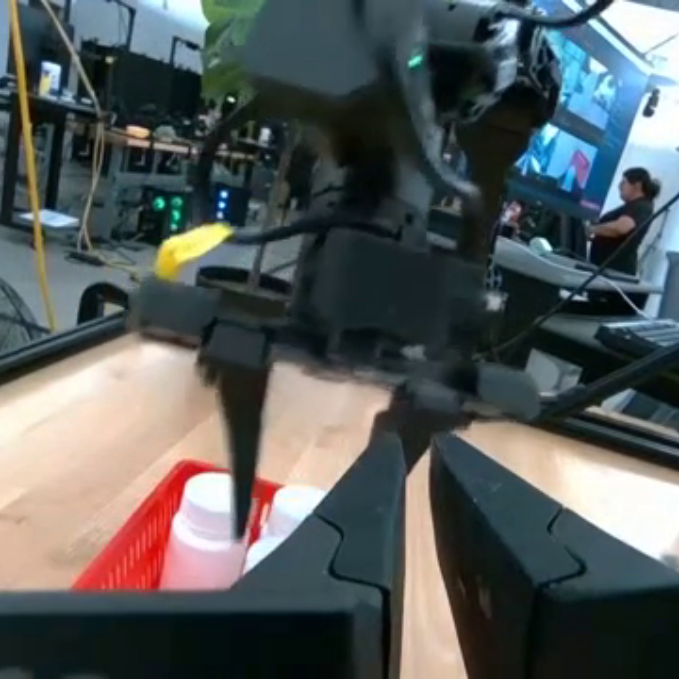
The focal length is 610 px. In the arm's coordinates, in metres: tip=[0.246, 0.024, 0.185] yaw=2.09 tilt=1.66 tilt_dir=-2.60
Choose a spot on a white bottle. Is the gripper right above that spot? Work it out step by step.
White bottle: at (206, 555)
Where the gripper would land: below the picture
Gap right in the picture ≈ -0.048 m
Gap up in the picture ≈ 0.154 m
Picture right, in the arm's axes = (cos(yaw), sin(yaw)) = (cos(2.09), sin(2.09)) = (-0.496, 0.868)
Picture up, in the arm's axes = (-sin(yaw), cos(yaw)) = (-0.868, -0.496)
Move = gap right × picture right + gap up × picture up = -0.048 × (-0.496, 0.868) + 0.154 × (-0.868, -0.496) = (-0.110, -0.118) m
Goal = tip + move = (0.246, 0.024) + (-0.110, -0.118) = (0.136, -0.094) m
Distance to move = √((-0.110)² + (-0.118)²) = 0.161 m
Lined up (within 0.02 m)? 0.161 ≥ 0.02, so no
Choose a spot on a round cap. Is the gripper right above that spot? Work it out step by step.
Round cap: at (285, 502)
Where the gripper would land: below the picture
Gap right in the picture ≈ -0.017 m
Gap up in the picture ≈ 0.184 m
Picture right, in the arm's axes = (cos(yaw), sin(yaw)) = (cos(2.09), sin(2.09)) = (-0.496, 0.868)
Picture up, in the arm's axes = (-sin(yaw), cos(yaw)) = (-0.868, -0.496)
Move = gap right × picture right + gap up × picture up = -0.017 × (-0.496, 0.868) + 0.184 × (-0.868, -0.496) = (-0.151, -0.106) m
Goal = tip + move = (0.246, 0.024) + (-0.151, -0.106) = (0.095, -0.082) m
Distance to move = √((-0.151)² + (-0.106)²) = 0.184 m
Lined up (within 0.02 m)? 0.184 ≥ 0.02, so no
